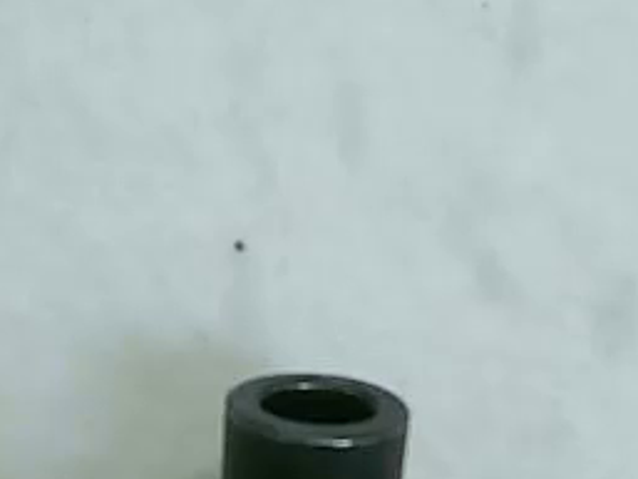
Can you tell how far point (53, 346) is from the camera?
13.6 centimetres or so.
What is the distance between the camera and point (614, 83)?
Depth: 13.5 centimetres.
If I'm looking through this camera, how far away is point (465, 452)?
Maybe 13.6 centimetres.
